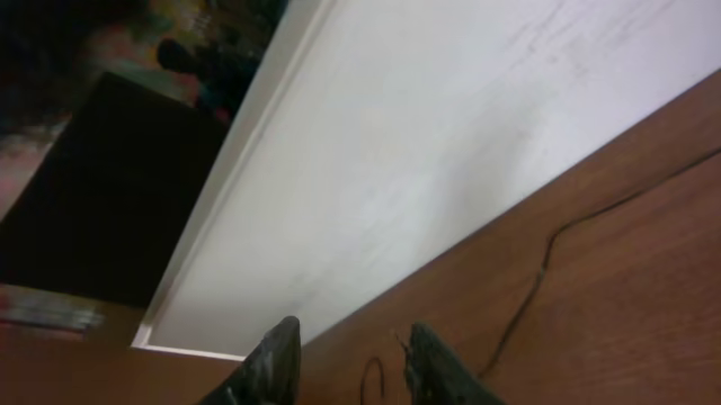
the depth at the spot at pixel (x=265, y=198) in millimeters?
Approx. 511 millimetres.
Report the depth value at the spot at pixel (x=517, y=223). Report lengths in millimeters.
Approx. 521 millimetres.
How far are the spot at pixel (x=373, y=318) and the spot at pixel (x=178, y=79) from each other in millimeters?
Approx. 2777 millimetres.
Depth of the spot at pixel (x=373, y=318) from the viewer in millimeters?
Approx. 746 millimetres.
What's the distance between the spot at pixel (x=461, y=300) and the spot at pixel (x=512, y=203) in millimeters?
Approx. 168 millimetres.
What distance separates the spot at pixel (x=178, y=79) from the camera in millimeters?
Approx. 2815 millimetres.
